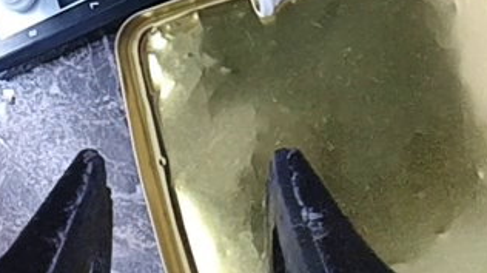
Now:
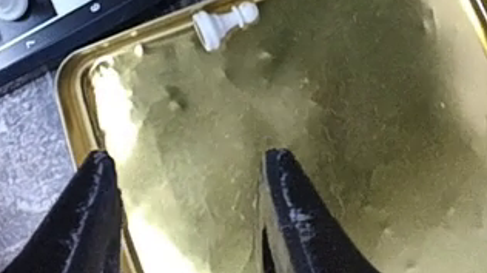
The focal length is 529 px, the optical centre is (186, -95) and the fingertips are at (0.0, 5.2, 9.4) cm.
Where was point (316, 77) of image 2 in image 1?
[359, 47]
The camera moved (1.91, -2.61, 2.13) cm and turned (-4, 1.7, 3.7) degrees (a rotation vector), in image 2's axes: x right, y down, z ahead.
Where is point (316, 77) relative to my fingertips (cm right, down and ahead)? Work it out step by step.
Match in image 1: (359, 47)
Lens distortion: significant, but it mostly cancels in the depth
Without the rotation = (359, 47) rotated by (4, -1.7, -3.7) degrees = (347, -4)
Parallax in y = -4 − 77 = -81 px
Pixels from centre = -4 − (-95) = 91 px
Depth = (focal length × move down − pixels from centre × move ahead) ÷ parallax = (529 × (-2.61) − 91 × 2.13) ÷ (-81) = (-1380.69 − 193.83) ÷ (-81) = -1574.52 ÷ (-81) = 19.4 cm
Right of the camera ≈ 5.1 cm
Down from the camera ≈ 6.7 cm
From the fingertips = (right, down, depth) − fingertips = (5.1, 6.7, 19.4) − (0.0, 5.2, 9.4) = (5.1, 1.5, 10.0) cm
Would closing now pinch that exact spot? no
